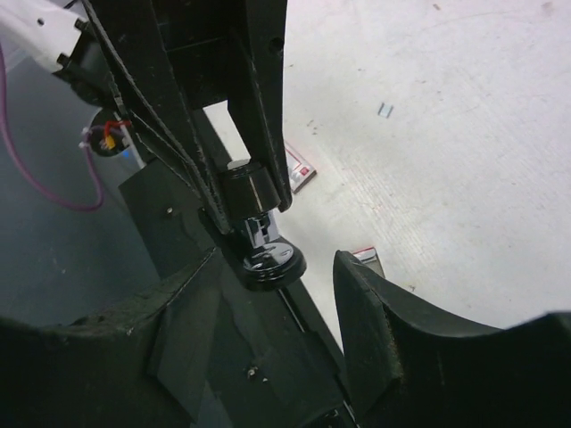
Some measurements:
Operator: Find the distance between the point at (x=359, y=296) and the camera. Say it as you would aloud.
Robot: ten centimetres
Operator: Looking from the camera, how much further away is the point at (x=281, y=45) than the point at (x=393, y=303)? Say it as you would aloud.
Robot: seven centimetres
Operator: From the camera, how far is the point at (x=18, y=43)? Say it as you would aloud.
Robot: thirty-eight centimetres
